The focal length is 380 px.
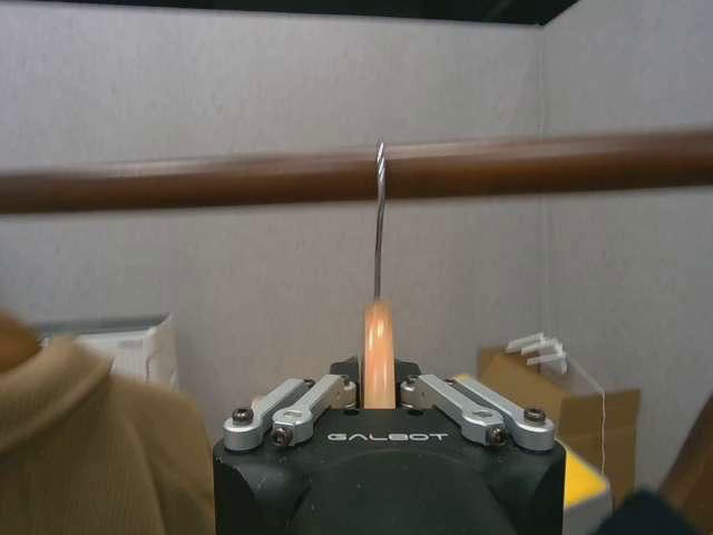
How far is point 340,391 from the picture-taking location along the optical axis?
159 mm

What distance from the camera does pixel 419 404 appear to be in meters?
0.16
